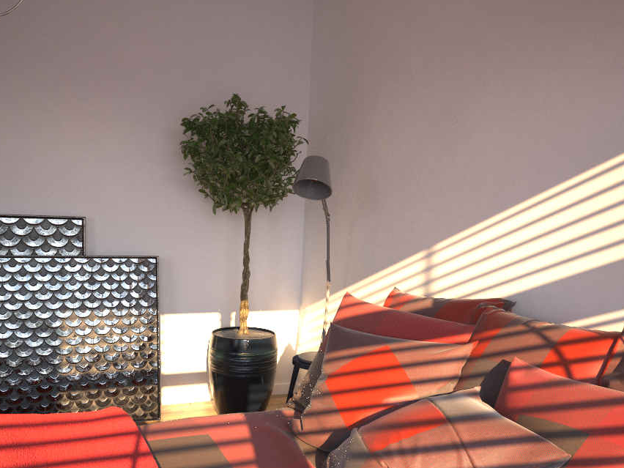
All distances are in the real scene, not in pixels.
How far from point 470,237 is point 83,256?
2243 millimetres

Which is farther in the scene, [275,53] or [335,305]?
[275,53]

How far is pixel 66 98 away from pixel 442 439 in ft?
10.4

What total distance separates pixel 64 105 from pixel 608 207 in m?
3.05

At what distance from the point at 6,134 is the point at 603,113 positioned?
3.14 meters

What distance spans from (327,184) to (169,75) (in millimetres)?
1645

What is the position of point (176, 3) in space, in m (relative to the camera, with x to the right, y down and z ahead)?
(-0.85, -1.43, 4.16)

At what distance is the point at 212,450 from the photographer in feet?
6.89

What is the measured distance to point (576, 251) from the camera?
2.46 meters

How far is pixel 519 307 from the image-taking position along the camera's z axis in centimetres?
271

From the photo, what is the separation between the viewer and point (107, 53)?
4000 millimetres

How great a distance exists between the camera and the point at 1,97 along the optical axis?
3.76 metres

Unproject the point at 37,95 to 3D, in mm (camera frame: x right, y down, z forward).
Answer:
(-1599, -803, 3842)

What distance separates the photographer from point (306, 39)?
15.0 ft

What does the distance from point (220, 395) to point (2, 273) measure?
1.45 metres

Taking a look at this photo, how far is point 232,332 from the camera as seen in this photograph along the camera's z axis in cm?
414

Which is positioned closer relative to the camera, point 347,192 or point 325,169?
point 325,169

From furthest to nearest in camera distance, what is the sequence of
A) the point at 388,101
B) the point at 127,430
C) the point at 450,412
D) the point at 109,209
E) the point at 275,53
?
the point at 275,53, the point at 109,209, the point at 388,101, the point at 127,430, the point at 450,412

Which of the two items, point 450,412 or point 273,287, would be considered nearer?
point 450,412

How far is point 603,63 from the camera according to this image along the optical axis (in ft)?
7.86

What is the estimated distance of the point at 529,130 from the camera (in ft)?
8.88

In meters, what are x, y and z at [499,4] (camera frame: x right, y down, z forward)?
(0.81, -0.99, 2.90)

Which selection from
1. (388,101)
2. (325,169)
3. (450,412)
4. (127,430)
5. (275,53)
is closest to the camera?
(450,412)
